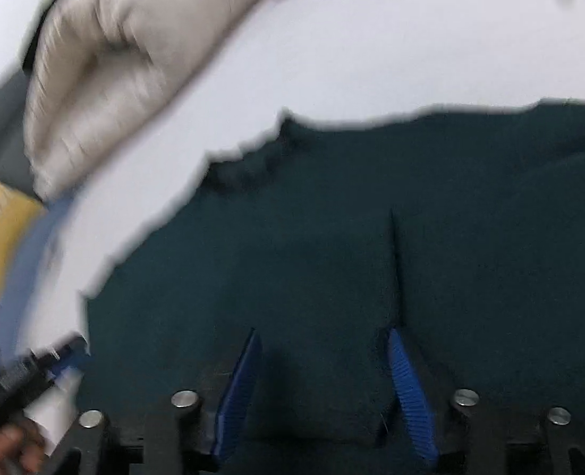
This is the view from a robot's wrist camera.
Of the two, the spot at (391,49) and the spot at (579,244), the one nearest the camera is the spot at (579,244).
Of the two, the spot at (274,278) and the spot at (228,56), the one nearest the camera is the spot at (274,278).
Of the two, the spot at (272,1) and the spot at (426,181), the one nearest the camera is the spot at (426,181).
The distance from the spot at (272,1) to the spot at (360,283) is 22.5 inches.
From the viewpoint of this photo, the spot at (360,283) is 4.9 inches away.
